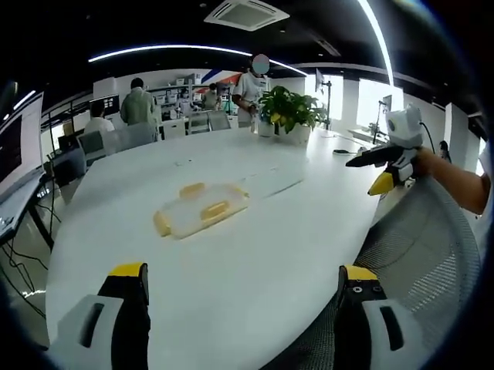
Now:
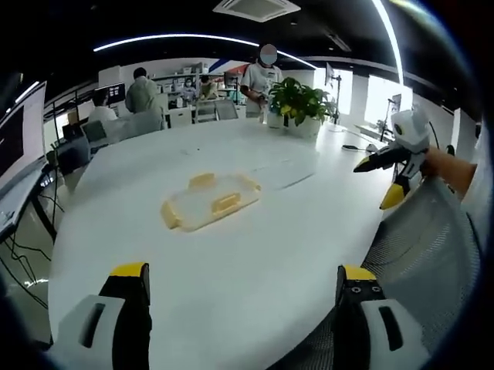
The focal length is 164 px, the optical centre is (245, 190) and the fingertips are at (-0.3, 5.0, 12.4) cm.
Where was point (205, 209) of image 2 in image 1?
[195, 217]
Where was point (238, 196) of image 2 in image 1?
[227, 203]
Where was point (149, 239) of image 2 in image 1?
[142, 246]
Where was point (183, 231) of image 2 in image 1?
[174, 239]
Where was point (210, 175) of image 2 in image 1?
[200, 184]
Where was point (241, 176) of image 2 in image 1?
[230, 184]
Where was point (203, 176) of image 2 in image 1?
[193, 185]
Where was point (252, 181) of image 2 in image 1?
[240, 189]
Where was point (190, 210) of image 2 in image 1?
[180, 218]
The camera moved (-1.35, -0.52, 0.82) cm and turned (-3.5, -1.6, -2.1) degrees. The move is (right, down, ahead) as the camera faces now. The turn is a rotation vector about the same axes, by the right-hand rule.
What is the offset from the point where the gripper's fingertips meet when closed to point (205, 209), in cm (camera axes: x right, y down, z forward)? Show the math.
Same point in image 1: (195, 217)
Lens distortion: small
Without the rotation = (195, 217) rotated by (3.5, 1.6, 2.1) degrees = (200, 205)
Parallax in x = 200 − 205 = -5 px, too small to triangulate
Depth ≈ 28.9 cm
Right of the camera = (x − centre x) × depth / focal length = (205 − 245) × 28.9 / 164 = -7.0 cm
Down from the camera = (y − centre y) × depth / focal length = (209 − 190) × 28.9 / 164 = 3.3 cm
From the fingertips = (right, down, depth) − fingertips = (-7.0, 3.3, 28.9) − (-0.3, 5.0, 12.4) = (-6.7, -1.7, 16.5) cm
Is that point where the fingertips would close? no
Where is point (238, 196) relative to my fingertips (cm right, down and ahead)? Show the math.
Same point in image 1: (227, 203)
Lens distortion: small
Without the rotation = (227, 203) rotated by (3.5, 1.6, 2.1) degrees = (231, 192)
Parallax in x = 231 − 238 = -7 px, too small to triangulate
Depth ≈ 29.2 cm
Right of the camera ≈ -1.1 cm
Down from the camera ≈ 1.0 cm
From the fingertips = (right, down, depth) − fingertips = (-1.1, 1.0, 29.2) − (-0.3, 5.0, 12.4) = (-0.8, -4.0, 16.8) cm
Is that point where the fingertips would close? no
